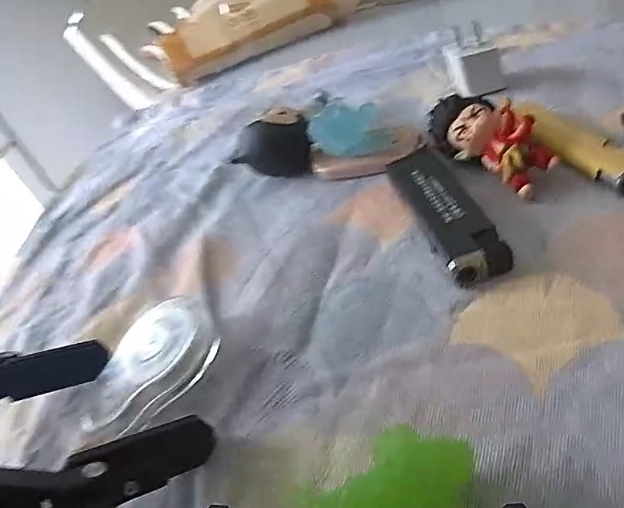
Find the depth of the point at <453, 186>. Answer in m. Just the number. Answer: 0.195
Find the depth of the point at <293, 36>. Answer in m. Just the number. Answer: 0.503
Find the depth of the point at <453, 313>. Answer in m. Just the number. Answer: 0.162
